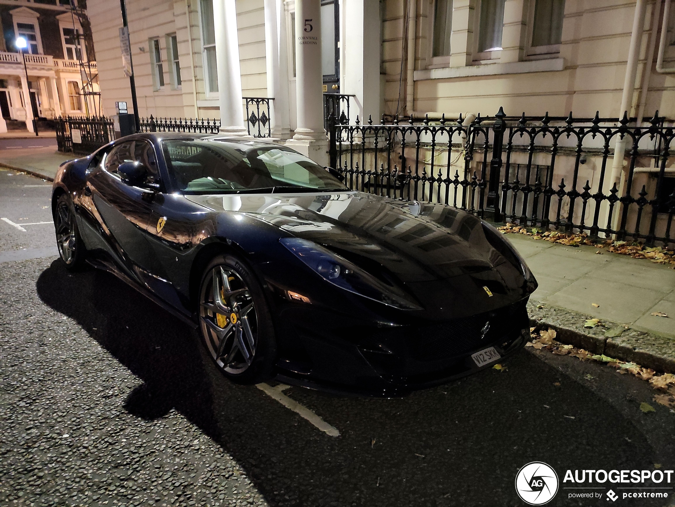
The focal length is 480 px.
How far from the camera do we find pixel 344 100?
35.6ft

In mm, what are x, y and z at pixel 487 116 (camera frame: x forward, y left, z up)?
(8523, -2686, 2445)

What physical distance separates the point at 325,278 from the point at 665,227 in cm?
758

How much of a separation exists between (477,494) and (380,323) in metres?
0.83

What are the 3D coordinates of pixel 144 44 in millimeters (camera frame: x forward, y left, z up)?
(17766, 7185, 7785)

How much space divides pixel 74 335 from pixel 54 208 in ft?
6.98

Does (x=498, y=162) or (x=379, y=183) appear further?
(x=379, y=183)

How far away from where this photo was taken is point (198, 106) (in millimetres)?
15938

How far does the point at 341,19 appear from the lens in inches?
419

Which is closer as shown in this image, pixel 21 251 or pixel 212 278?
pixel 212 278

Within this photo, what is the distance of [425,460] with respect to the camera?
87.7 inches

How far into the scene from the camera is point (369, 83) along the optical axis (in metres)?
10.6

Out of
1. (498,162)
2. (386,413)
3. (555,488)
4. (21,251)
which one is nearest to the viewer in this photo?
(555,488)

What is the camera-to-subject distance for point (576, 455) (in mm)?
2275

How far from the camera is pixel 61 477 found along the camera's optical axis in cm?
207

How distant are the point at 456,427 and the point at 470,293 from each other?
2.30ft

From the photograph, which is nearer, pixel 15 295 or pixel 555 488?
pixel 555 488

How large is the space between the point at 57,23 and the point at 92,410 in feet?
172

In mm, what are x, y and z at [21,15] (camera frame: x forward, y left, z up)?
(41469, 27511, 20740)

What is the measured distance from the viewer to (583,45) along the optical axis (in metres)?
8.12

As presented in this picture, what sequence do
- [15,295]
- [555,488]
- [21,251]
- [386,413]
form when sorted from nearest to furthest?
1. [555,488]
2. [386,413]
3. [15,295]
4. [21,251]

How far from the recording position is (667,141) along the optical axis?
505cm

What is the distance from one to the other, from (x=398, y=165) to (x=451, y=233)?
7.96m
